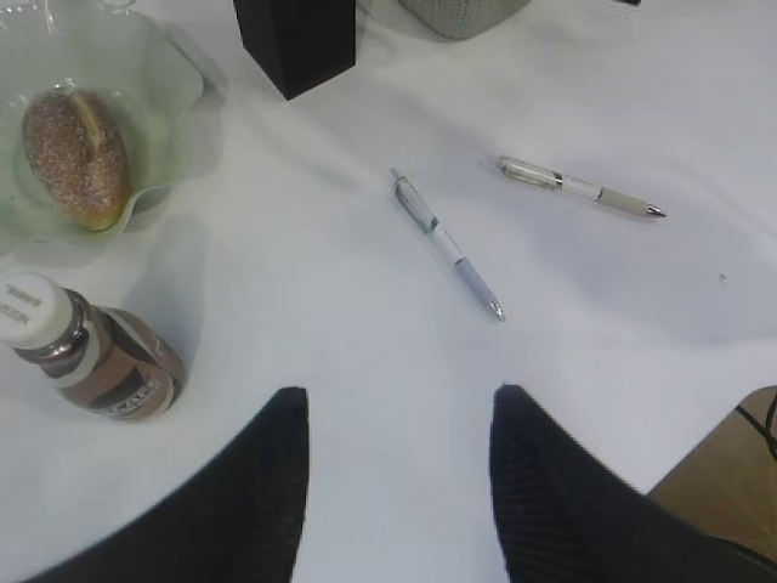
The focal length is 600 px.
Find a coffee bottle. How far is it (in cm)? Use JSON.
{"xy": [101, 355], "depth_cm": 30.4}
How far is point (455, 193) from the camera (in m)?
0.48
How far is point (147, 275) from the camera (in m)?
0.44
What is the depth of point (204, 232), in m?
0.46
